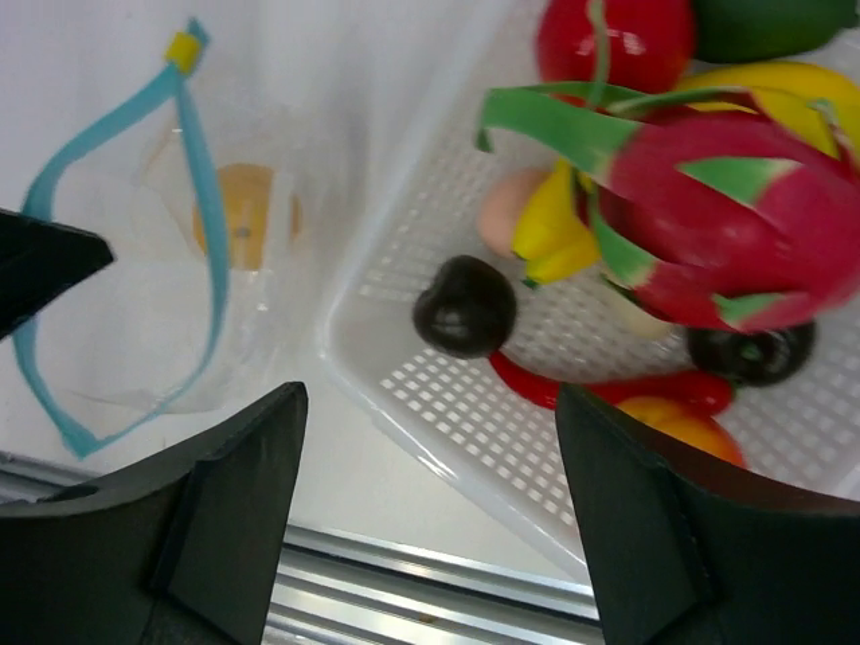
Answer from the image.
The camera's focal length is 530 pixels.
If the wrist turned the camera toward the pink dragon fruit at pixel column 733, row 215, would it be turning right or left? Answer: right
Turned a quarter turn counterclockwise, would the dark brown fruit at pixel column 464, row 307 sit above the pink dragon fruit at pixel column 733, row 215 in the picture? Answer: no
